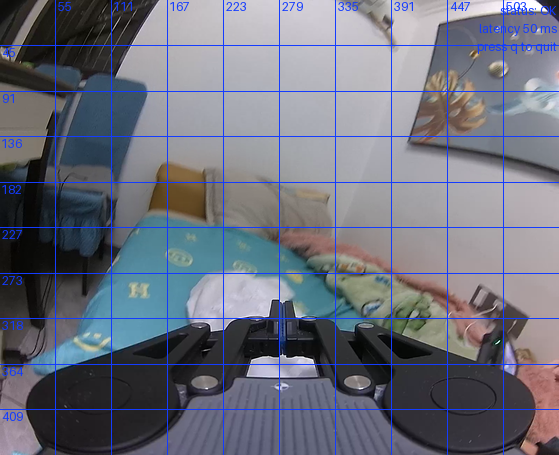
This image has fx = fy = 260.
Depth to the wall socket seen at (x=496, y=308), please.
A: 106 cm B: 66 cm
B
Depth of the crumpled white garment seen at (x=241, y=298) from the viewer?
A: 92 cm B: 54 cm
B
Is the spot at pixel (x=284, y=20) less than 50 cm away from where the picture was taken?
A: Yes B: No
B
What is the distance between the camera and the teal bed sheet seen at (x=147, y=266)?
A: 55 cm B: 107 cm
A
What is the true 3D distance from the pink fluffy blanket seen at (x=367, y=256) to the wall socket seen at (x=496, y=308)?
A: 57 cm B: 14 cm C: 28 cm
A
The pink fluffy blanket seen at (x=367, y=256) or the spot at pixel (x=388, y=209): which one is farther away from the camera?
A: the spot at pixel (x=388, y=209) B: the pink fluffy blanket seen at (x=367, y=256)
A
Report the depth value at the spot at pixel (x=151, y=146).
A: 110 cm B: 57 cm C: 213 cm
A
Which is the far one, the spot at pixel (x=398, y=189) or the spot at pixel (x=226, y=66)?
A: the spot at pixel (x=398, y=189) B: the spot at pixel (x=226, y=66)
A
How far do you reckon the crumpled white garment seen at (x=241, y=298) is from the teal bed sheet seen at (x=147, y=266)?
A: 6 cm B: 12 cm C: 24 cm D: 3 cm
C
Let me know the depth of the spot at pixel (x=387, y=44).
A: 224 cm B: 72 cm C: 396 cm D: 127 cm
D
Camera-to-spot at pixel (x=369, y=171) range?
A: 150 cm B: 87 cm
A
